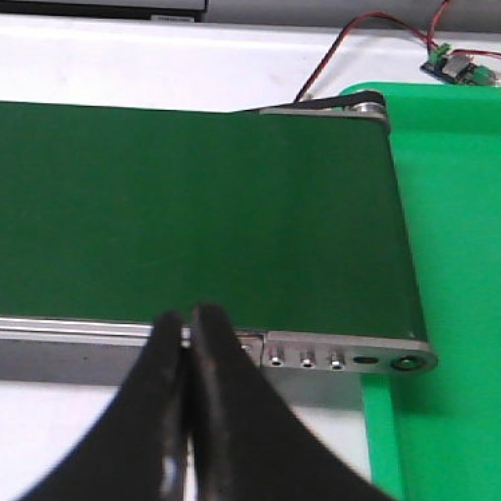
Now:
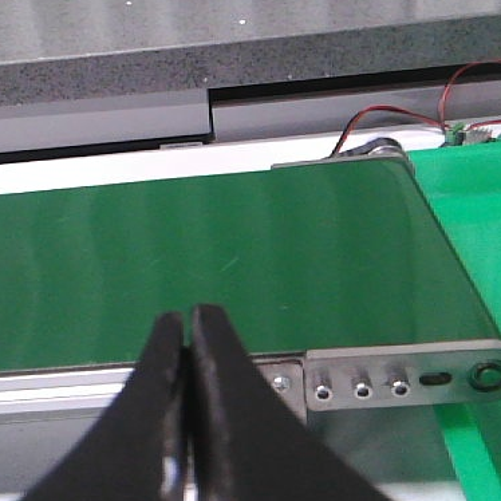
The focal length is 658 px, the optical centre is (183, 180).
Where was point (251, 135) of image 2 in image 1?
[243, 19]
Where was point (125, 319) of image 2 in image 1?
[118, 271]
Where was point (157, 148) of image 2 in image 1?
[148, 18]
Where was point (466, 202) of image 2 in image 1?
[430, 140]
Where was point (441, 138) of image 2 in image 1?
[424, 54]
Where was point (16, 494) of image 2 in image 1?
[15, 380]
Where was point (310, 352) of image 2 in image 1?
[271, 333]
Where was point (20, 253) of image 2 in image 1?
[23, 180]
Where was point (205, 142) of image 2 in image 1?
[197, 19]
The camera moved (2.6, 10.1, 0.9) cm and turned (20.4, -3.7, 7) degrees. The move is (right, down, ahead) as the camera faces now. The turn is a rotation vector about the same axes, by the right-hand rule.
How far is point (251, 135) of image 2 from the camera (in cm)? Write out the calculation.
Same point in image 1: (243, 19)
Lens distortion: small
Without the rotation = (243, 19) rotated by (-20.4, 3.7, -7) degrees = (279, 247)
Shift in y = 247 - 135 = 112 px
Pixels from centre = 247 - 180 = 67 px
Depth = (focal length × move down - pixels from centre × move ahead) / shift = (658 × 10.1 - 67 × 0.9) / 112 = (6645.8 - 60.3) / 112 = 6585.5 / 112 = 58.8 cm
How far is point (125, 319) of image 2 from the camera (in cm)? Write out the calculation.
Same point in image 1: (118, 271)
Lens distortion: small
Without the rotation = (118, 271) rotated by (-20.4, 3.7, -7) degrees = (184, 538)
Shift in y = 538 - 319 = 219 px
Pixels from centre = 538 - 180 = 358 px
Depth = (focal length × move down - pixels from centre × move ahead) / shift = (658 × 10.1 - 358 × 0.9) / 219 = (6645.8 - 322.2) / 219 = 6323.6 / 219 = 28.9 cm
